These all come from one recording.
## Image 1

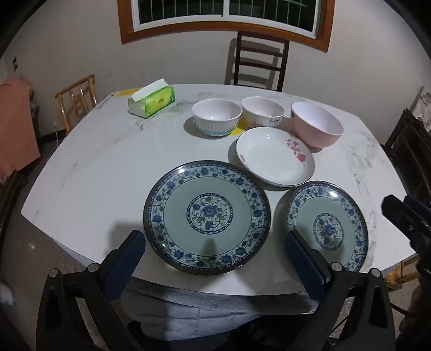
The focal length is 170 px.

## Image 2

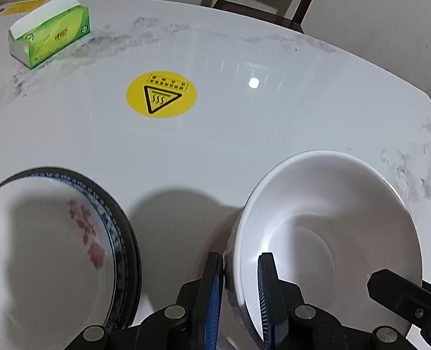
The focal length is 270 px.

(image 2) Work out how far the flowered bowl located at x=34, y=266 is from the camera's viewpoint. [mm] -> 206
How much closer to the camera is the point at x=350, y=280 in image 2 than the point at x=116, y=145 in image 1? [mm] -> 224
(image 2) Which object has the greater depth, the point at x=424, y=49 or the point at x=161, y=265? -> point at x=424, y=49
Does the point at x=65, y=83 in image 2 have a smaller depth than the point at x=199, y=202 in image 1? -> No
